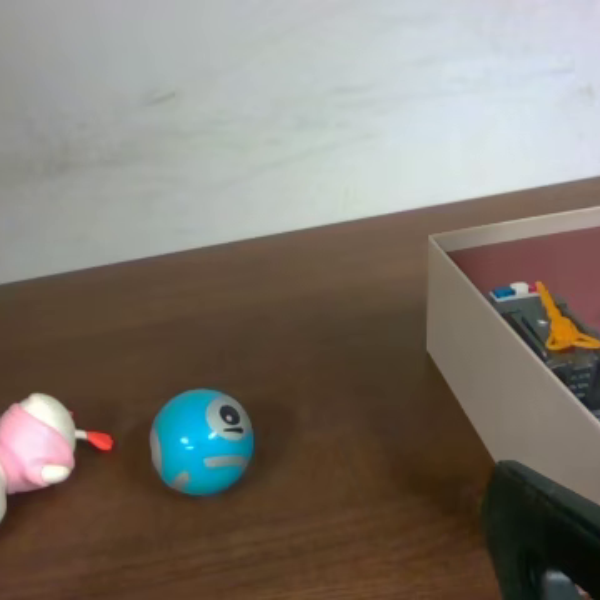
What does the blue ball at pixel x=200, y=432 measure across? about 2.2 inches
